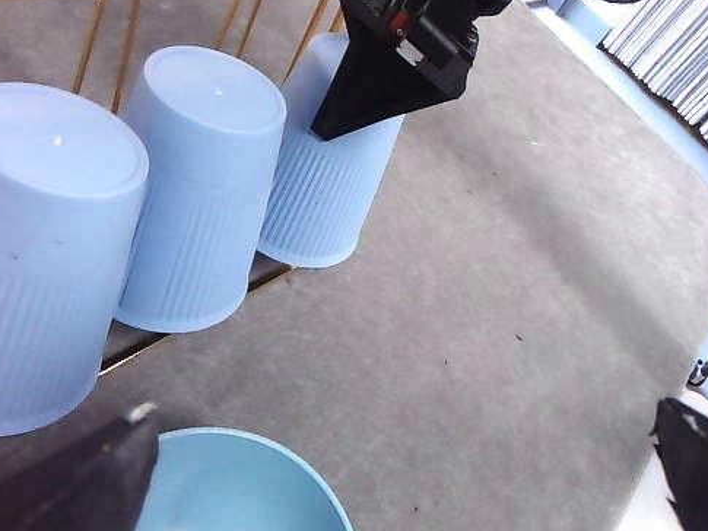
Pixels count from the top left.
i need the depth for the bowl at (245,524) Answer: It's 29.9 cm away.
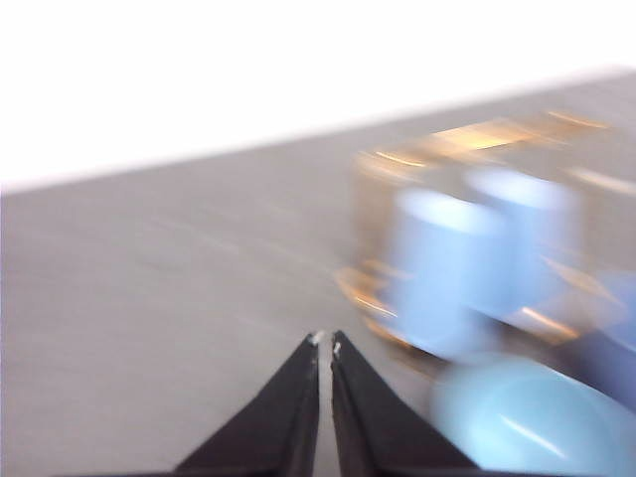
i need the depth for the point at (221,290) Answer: It's 50.4 cm away.
